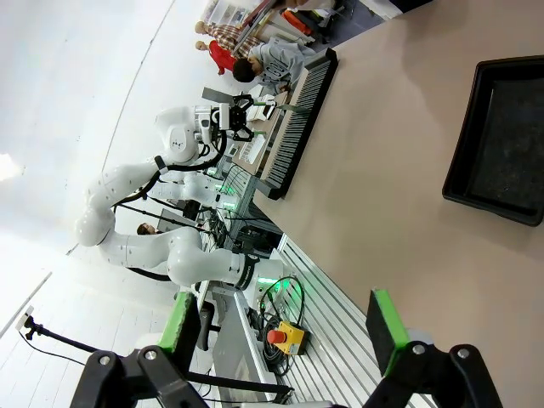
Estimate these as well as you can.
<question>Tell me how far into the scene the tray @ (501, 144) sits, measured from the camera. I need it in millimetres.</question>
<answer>274 mm</answer>
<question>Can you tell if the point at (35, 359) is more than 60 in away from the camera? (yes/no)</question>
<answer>yes</answer>
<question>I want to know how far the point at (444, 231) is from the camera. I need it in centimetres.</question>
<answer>33.6 cm</answer>
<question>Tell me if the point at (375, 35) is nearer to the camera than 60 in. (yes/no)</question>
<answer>yes</answer>
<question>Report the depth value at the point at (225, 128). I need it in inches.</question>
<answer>34.3 in</answer>
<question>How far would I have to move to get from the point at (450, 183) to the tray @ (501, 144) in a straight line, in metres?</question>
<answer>0.080 m</answer>
